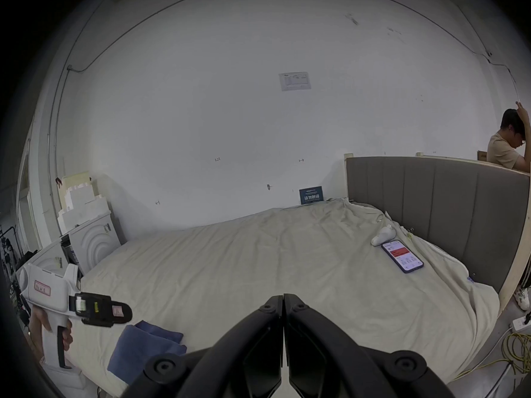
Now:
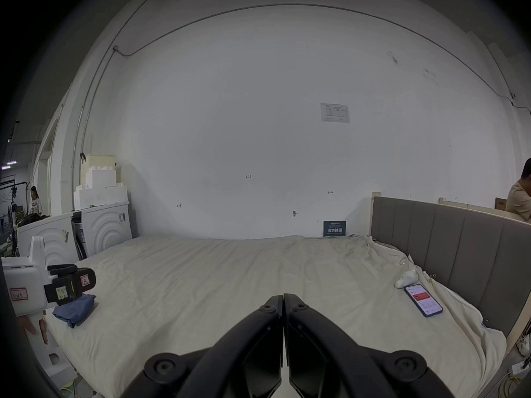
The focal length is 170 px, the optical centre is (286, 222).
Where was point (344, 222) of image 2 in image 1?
[320, 188]
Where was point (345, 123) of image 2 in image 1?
[307, 89]
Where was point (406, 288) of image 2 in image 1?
[383, 245]
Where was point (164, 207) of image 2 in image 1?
[144, 207]
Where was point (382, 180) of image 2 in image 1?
[354, 141]
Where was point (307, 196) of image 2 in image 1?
[278, 168]
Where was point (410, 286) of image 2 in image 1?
[387, 243]
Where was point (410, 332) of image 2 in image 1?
[388, 290]
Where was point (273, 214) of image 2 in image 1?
[248, 191]
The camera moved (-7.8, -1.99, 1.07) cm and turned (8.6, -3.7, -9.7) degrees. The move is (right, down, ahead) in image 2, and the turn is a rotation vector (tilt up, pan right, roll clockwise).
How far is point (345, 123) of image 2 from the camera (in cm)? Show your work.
Match in image 1: (307, 89)
Lens distortion: too large to triangulate
Depth: about 111.8 cm
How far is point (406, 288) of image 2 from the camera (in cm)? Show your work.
Match in image 1: (383, 245)
Lens distortion: too large to triangulate
Depth: about 48.5 cm
